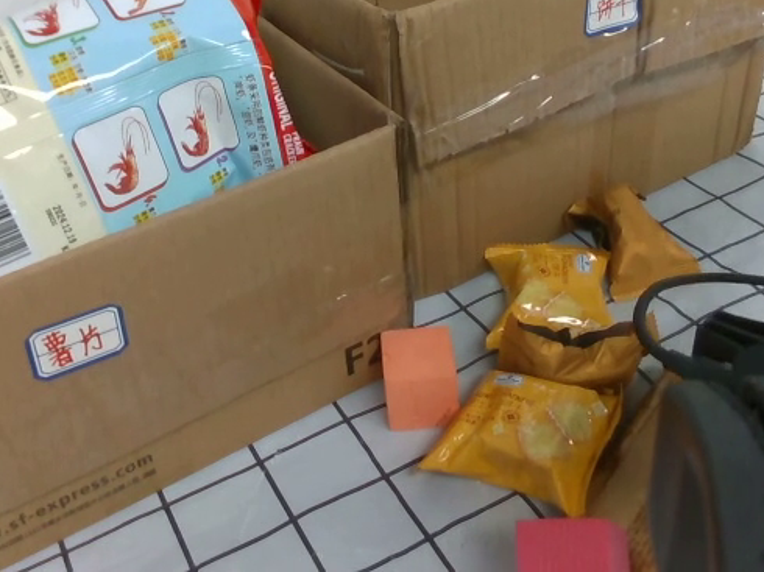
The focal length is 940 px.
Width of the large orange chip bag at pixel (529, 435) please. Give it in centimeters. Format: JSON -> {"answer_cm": 6.9}
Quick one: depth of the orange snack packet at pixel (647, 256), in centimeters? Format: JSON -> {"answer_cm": 54.1}
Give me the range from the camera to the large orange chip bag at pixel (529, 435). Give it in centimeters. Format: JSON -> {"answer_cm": 43.6}
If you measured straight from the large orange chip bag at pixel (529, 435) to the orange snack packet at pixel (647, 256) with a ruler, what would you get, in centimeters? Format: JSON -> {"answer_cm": 15.7}
